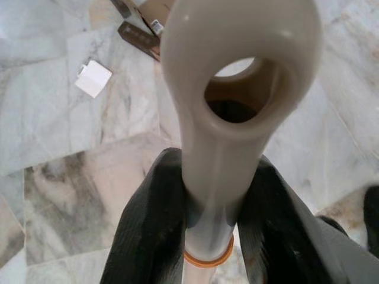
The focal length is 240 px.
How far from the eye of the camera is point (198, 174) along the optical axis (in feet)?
0.209

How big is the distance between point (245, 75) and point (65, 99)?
0.880 metres

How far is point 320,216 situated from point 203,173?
685mm

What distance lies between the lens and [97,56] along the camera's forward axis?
0.808m

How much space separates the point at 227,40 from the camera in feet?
0.185

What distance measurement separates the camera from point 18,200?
0.794 meters

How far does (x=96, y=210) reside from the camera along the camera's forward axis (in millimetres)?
739

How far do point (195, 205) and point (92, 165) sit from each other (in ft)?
2.495

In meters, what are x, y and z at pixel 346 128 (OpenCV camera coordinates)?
(0.417, -0.032, 0.647)

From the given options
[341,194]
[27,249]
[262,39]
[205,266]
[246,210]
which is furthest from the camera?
[27,249]

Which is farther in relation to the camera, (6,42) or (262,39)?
(6,42)

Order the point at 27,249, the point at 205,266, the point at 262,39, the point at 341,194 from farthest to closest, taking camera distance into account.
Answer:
the point at 27,249 > the point at 341,194 > the point at 205,266 > the point at 262,39

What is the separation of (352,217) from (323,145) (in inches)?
7.68

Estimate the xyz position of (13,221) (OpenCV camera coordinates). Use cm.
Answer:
(-58.6, 26.7, 78.6)

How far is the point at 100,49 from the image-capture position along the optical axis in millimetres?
809

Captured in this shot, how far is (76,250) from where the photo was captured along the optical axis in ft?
2.411

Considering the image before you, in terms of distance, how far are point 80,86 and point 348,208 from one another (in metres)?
0.873

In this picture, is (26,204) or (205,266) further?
(26,204)

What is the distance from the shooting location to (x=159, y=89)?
750mm

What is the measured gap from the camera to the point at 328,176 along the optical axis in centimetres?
63.7

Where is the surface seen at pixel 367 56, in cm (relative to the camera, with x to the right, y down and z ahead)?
(48.7, -23.6, 66.8)

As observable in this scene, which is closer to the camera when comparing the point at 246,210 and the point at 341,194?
the point at 246,210

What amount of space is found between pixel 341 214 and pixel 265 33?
0.706 metres
